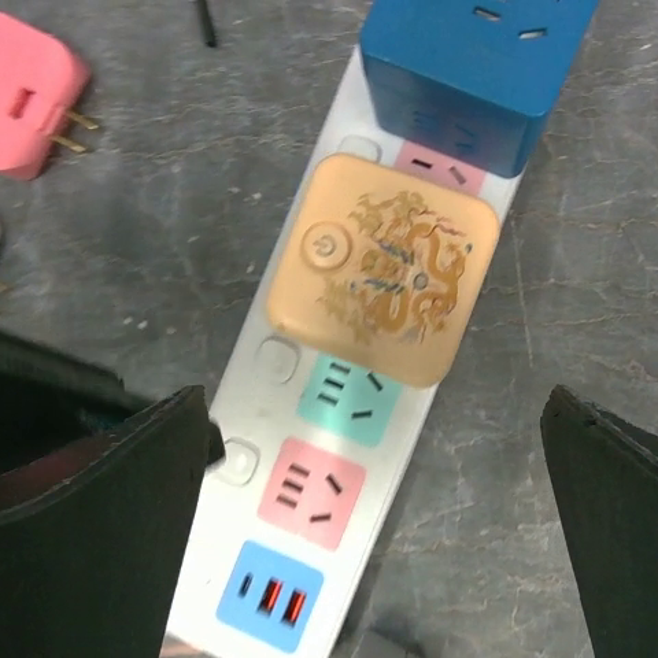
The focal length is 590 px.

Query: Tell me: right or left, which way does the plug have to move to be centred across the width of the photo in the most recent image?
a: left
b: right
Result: b
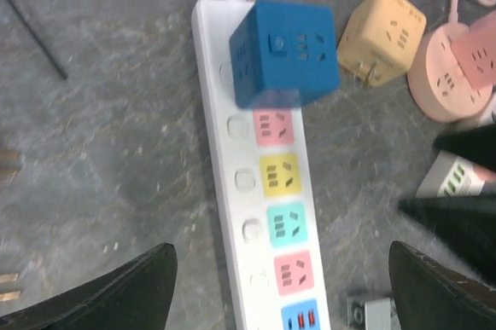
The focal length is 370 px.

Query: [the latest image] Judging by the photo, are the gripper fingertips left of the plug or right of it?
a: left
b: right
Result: a
